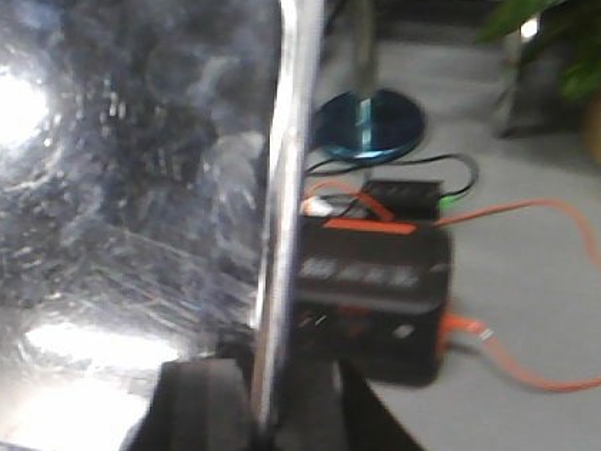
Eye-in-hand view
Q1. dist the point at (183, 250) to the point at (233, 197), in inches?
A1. 0.6 inches.

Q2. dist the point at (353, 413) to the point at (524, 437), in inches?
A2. 49.7 inches.

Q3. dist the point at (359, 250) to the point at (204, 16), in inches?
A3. 45.2 inches.

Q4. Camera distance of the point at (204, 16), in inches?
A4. 6.0 inches.

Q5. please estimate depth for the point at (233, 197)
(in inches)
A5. 5.8 inches.

